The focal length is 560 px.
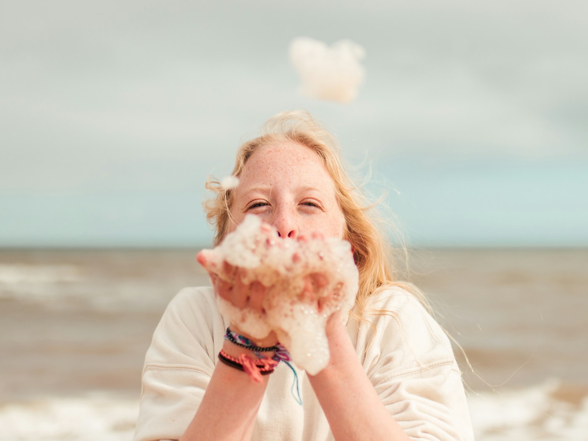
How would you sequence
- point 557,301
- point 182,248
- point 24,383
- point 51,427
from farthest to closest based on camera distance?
point 182,248, point 557,301, point 24,383, point 51,427

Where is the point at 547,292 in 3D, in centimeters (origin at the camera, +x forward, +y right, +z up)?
(1493, 681, -193)

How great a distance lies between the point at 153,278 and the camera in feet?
64.1

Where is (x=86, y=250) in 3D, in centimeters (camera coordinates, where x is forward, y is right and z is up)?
(5154, -1920, -275)

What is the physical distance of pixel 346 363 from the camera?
63.7 inches

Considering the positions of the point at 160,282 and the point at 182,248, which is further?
the point at 182,248

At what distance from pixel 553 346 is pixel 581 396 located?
2542mm

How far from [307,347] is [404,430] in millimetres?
604

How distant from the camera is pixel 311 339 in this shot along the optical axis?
4.90 feet

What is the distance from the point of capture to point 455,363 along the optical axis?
2186 millimetres

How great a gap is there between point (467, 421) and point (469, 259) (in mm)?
33864

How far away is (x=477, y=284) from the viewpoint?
1701 centimetres

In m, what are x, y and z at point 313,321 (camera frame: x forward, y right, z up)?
(1.51, 0.05, -0.27)

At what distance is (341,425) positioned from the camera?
1.58m

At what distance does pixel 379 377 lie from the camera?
6.83 ft

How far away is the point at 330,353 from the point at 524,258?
38746 millimetres

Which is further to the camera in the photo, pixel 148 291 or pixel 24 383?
pixel 148 291

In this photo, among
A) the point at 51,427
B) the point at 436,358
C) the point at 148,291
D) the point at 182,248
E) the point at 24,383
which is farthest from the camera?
the point at 182,248

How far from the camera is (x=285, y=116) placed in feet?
9.23

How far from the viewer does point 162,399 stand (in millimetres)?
2058

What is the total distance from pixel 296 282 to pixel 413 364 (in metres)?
0.87

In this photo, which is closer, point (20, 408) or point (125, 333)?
point (20, 408)

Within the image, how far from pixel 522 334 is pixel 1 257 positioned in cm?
3186
